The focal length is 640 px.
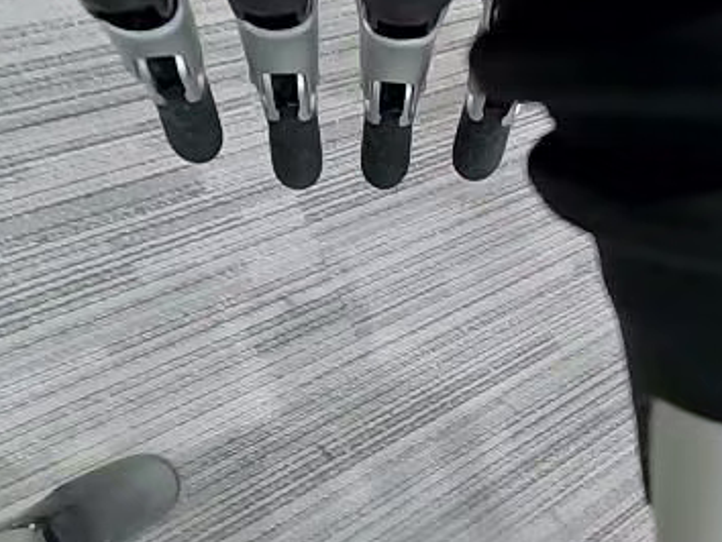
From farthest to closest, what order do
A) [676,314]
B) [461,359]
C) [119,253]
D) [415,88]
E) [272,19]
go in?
[461,359] → [119,253] → [415,88] → [272,19] → [676,314]

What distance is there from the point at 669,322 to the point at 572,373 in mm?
664

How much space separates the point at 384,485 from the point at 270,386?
14.4 centimetres

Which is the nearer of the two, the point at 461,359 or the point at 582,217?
the point at 582,217

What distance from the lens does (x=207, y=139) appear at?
17.0 cm

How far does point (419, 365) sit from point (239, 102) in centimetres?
31.3

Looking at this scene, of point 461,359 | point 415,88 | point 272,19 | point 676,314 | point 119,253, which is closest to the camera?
point 676,314

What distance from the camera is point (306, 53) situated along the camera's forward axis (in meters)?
0.151

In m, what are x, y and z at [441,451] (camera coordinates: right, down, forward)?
(0.080, 0.178, 0.621)

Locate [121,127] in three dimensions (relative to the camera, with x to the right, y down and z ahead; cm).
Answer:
(-21.5, -12.9, 58.7)

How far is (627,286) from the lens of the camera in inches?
2.61

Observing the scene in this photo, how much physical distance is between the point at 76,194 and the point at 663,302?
0.573 metres

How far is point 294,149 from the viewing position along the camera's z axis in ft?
0.608

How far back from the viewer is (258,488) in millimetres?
560

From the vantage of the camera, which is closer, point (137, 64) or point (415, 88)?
point (137, 64)

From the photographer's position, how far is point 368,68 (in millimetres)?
163

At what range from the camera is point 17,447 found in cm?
50.7

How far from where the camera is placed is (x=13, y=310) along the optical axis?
527 mm

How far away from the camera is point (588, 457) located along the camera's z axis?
0.674 metres

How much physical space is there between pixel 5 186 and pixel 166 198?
0.413ft

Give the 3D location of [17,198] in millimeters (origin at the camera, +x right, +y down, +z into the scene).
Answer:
(-285, -60, 545)

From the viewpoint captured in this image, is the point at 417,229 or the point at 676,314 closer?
the point at 676,314

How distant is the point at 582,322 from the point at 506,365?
11.2 cm
